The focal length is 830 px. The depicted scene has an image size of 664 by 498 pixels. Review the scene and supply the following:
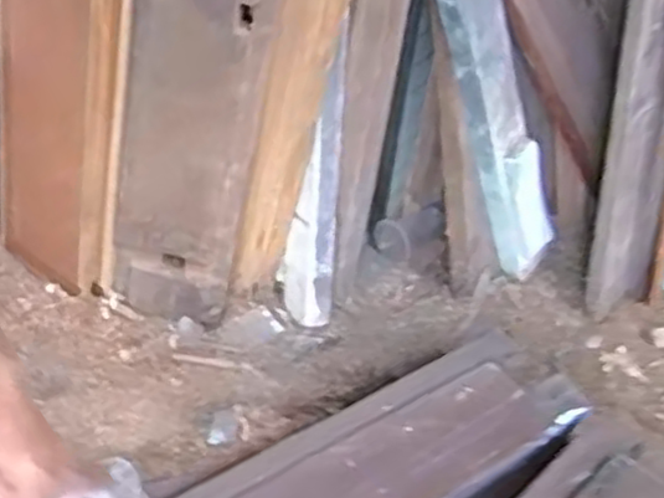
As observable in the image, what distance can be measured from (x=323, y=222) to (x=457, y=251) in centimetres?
21.3

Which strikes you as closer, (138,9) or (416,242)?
(138,9)

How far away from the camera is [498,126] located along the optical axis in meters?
1.096

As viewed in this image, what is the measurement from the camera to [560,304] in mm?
1222

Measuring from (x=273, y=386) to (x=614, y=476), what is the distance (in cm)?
39.0

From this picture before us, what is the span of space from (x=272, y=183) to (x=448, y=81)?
25.0 centimetres

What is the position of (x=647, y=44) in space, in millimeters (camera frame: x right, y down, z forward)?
(352, -238, 1028)

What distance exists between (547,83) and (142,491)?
75.5cm

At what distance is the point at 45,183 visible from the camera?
97.0cm

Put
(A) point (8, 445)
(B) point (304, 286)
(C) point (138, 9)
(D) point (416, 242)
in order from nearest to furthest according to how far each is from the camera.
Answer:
(A) point (8, 445)
(C) point (138, 9)
(B) point (304, 286)
(D) point (416, 242)

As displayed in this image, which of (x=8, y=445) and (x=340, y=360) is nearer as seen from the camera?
(x=8, y=445)

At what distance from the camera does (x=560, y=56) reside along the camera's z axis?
1.152m

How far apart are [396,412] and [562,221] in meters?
0.538

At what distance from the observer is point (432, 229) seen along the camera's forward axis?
127.7 cm

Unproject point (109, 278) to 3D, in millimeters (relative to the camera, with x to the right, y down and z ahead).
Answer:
(-293, 39, 1048)

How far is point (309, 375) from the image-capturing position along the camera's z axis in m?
1.067

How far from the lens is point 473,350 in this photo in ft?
3.313

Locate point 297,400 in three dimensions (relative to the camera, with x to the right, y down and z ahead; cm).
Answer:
(-4.8, 18.5, 102.3)

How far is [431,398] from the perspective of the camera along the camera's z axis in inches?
36.88

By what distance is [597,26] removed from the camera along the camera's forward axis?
1157 mm

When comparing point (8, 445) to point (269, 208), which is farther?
point (269, 208)

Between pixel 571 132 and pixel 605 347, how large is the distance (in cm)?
29.3

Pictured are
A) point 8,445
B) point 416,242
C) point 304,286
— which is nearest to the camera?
point 8,445
